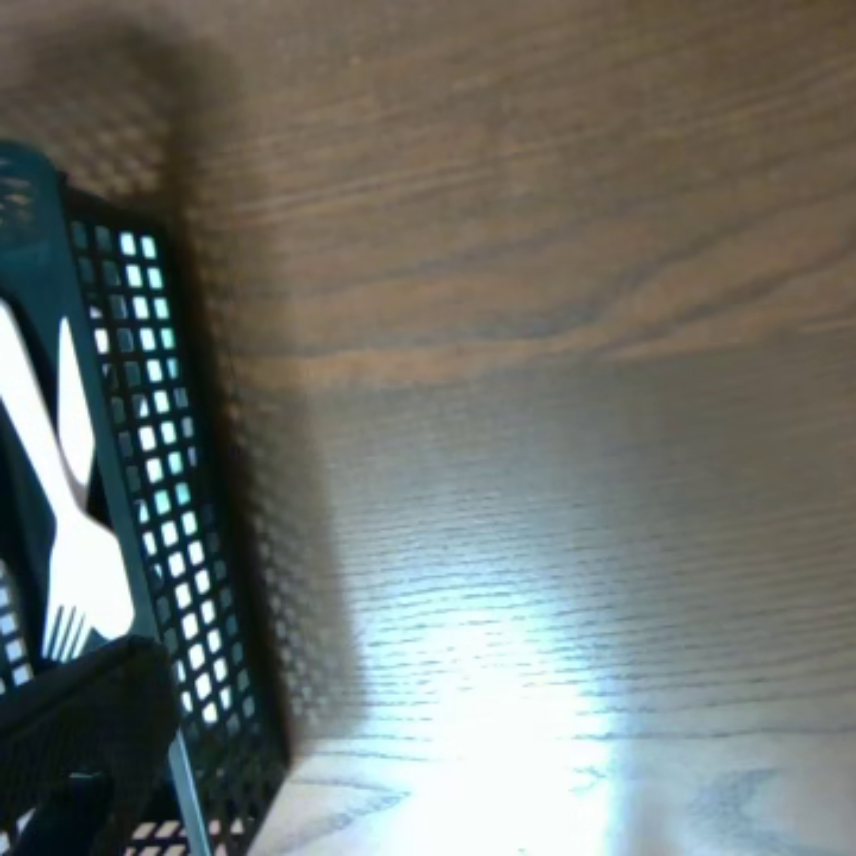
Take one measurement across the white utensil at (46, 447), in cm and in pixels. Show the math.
Physical size ≈ 13.8 cm
Endpoints: (20, 331), (90, 635)
Size in the image = sqrt((90 - 20)^2 + (635 - 331)^2) = 312 px
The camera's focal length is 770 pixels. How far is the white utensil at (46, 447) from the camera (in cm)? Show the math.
Depth = focal length * physical size / size in the image = 770 * 13.8 / 312 = 34.1 cm
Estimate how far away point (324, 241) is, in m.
0.320
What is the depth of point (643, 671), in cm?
32.7
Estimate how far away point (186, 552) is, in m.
0.295
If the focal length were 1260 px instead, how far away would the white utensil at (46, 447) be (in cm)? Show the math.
Depth = focal length * physical size / size in the image = 1260 * 13.8 / 312 = 55.7 cm
